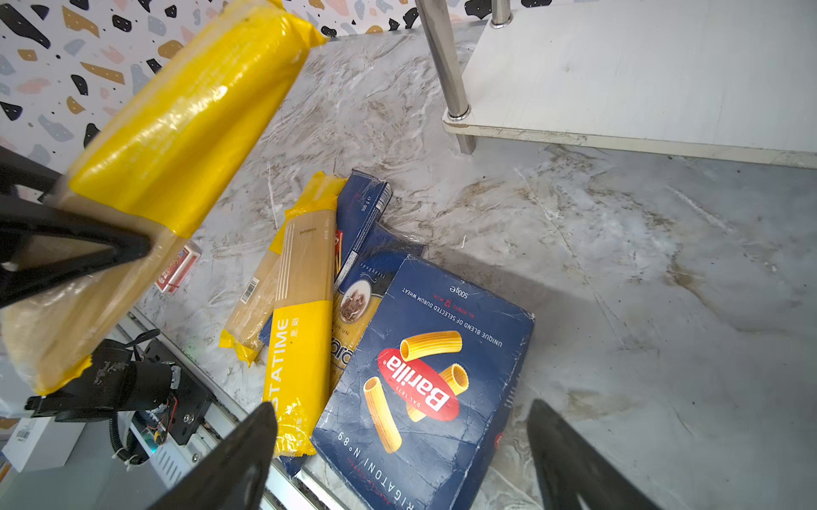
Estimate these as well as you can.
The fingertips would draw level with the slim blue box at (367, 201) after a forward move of 34 cm.
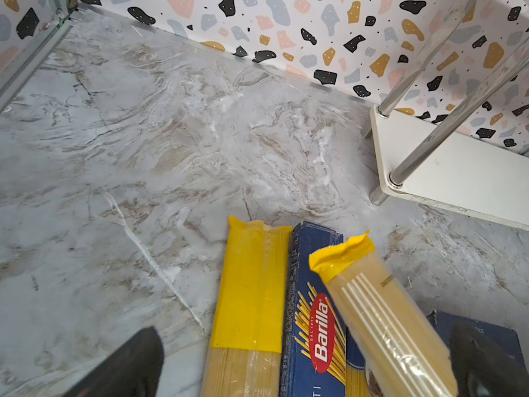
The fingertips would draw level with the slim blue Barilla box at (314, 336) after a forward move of 16 cm.
